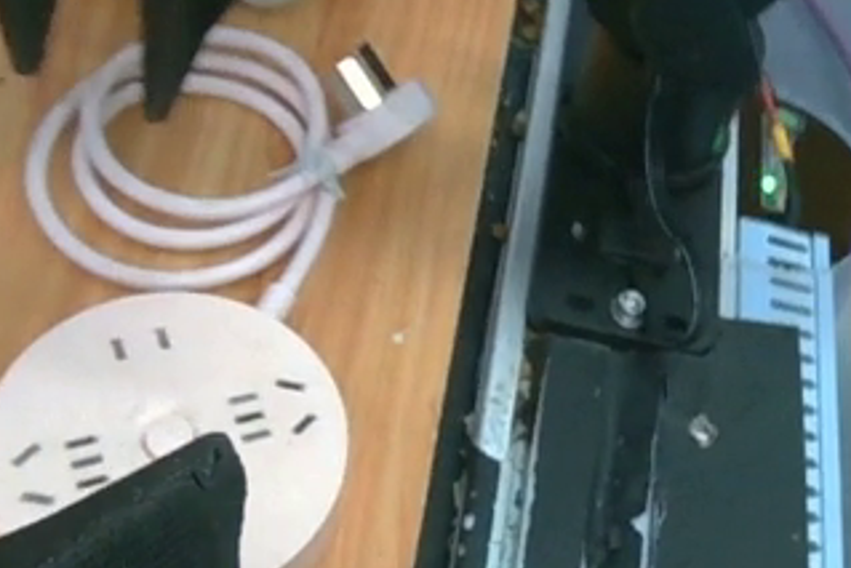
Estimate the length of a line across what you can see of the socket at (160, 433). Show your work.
Physical span ≈ 10.0 cm
Edges: (5, 372), (335, 503)
Span in pixels = √((335 − 5)² + (503 − 372)²) = 355 px
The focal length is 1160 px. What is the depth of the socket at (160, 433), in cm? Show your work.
Depth = focal length × physical span / span in pixels = 1160 × 10.0 / 355 = 32.7 cm
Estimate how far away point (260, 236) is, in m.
0.402
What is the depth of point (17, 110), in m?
0.407
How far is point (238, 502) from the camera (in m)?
0.151
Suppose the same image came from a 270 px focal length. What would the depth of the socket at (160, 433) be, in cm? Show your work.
Depth = focal length × physical span / span in pixels = 270 × 10.0 / 355 = 7.6 cm
